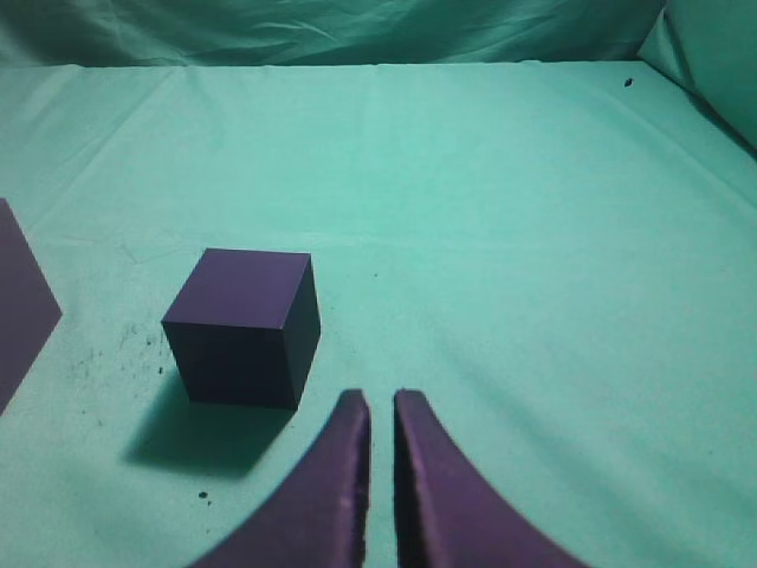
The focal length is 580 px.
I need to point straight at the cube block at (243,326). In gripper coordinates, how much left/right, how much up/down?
Left: 5.5 centimetres; down: 5.4 centimetres
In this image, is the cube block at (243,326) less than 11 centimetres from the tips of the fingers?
No
